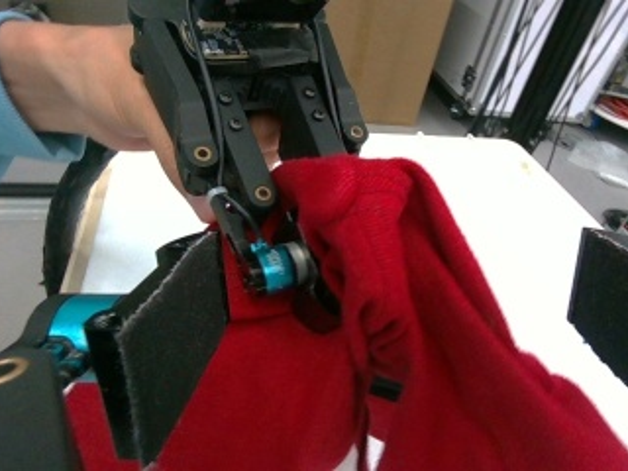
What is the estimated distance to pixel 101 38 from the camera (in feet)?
0.596

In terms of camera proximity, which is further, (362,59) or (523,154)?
(362,59)

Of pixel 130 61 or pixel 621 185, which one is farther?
pixel 621 185

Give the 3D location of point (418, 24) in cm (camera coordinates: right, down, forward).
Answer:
(43.6, -87.4, 172.6)

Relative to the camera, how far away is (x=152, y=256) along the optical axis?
0.368m

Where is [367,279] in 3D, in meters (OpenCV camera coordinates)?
(0.014, 0.011, 0.107)

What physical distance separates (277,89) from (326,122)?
23 mm

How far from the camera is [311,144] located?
0.523ft

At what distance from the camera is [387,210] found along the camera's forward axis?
0.112 m

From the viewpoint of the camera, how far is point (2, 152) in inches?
9.57

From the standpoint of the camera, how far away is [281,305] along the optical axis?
14.4 cm

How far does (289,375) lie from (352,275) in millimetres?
48

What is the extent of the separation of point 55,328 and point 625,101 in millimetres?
3063

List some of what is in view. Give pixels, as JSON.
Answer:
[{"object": "cloth", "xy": [409, 324]}]

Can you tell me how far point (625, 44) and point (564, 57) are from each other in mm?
1300

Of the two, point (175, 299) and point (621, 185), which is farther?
point (621, 185)

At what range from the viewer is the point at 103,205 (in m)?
0.409

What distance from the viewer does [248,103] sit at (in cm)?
16.7
